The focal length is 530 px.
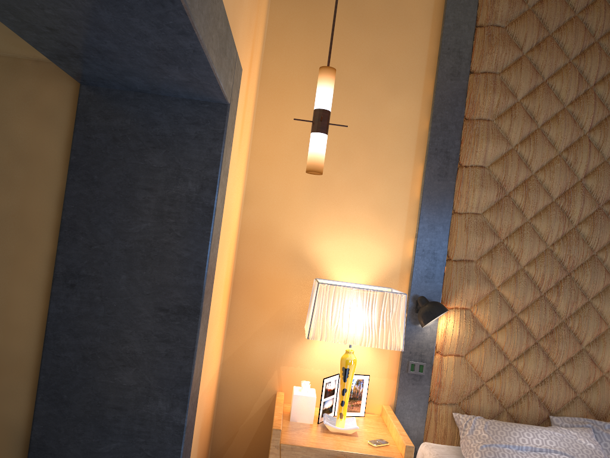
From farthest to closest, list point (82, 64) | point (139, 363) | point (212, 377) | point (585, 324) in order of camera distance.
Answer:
point (585, 324) > point (212, 377) > point (139, 363) > point (82, 64)

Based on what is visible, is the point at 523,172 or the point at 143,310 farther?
the point at 523,172

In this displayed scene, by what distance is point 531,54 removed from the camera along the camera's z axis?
328 cm

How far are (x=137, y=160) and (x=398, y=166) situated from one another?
5.86 feet

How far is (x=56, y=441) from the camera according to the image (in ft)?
6.64

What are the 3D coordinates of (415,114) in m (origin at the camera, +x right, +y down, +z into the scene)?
(0.70, -0.79, 3.34)

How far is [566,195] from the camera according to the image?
10.7 feet

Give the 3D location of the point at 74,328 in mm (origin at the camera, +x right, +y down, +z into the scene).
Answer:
(-887, 342, 2035)

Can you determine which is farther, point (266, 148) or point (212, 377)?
point (266, 148)

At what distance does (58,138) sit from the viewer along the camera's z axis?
6.85 feet

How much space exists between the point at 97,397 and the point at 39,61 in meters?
1.34

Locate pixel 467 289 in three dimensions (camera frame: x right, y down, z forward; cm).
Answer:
(99, 30, 321)

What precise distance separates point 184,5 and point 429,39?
2.47m

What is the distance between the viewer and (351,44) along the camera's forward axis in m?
3.33

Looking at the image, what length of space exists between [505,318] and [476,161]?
0.97 metres

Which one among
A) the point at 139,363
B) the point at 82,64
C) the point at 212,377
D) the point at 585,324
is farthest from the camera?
the point at 585,324

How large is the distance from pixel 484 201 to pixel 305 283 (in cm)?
121

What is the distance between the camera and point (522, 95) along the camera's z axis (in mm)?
3275

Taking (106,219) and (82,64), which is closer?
(82,64)

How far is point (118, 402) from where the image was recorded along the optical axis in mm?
2033

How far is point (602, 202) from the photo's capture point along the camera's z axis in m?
3.27

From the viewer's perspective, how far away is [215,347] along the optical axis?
2.90m

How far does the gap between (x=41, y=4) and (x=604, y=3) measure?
330 centimetres
